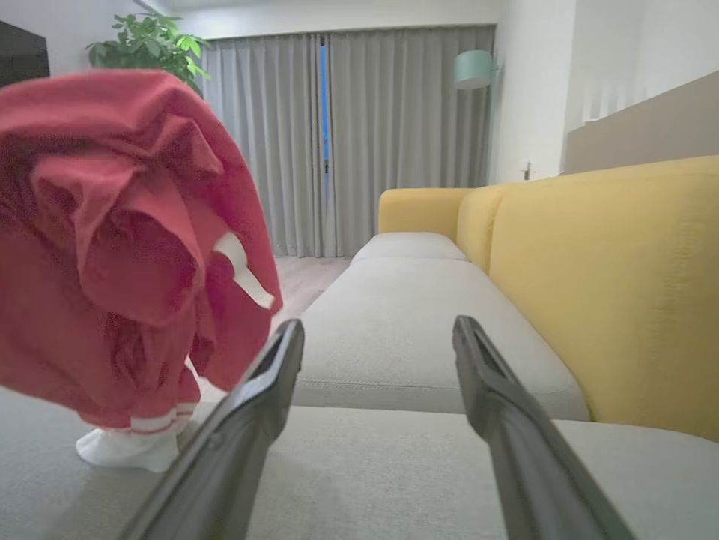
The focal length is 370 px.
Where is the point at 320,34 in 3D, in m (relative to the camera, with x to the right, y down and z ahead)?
(-0.348, -2.090, 3.450)

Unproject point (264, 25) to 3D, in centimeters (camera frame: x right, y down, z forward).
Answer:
(-84.1, -217.3, 345.5)

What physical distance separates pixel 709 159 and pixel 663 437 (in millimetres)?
370

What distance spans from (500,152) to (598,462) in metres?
2.868

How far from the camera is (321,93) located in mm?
3542

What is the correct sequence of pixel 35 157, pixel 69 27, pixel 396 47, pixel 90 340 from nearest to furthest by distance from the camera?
pixel 35 157 → pixel 90 340 → pixel 69 27 → pixel 396 47

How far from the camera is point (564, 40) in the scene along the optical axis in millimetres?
1618

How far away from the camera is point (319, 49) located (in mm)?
3483

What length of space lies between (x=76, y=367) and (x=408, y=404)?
425mm

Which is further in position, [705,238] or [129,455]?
[705,238]

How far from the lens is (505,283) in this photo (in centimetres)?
122.0

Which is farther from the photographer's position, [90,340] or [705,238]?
[705,238]

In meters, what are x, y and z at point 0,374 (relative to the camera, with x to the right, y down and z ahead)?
(-0.210, 0.061, 0.211)

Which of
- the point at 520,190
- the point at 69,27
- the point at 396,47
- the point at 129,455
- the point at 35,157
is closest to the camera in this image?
the point at 35,157

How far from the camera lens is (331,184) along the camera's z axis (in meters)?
3.674

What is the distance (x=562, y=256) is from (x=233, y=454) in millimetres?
812

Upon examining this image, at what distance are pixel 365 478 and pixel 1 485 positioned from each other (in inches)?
12.06

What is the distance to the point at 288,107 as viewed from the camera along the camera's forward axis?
11.836 ft

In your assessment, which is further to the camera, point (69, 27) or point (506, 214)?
point (69, 27)

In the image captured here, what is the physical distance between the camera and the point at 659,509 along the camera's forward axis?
0.260 metres

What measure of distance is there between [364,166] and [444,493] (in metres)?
3.514

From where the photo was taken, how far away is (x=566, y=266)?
0.715 metres

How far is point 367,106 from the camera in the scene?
11.482 feet
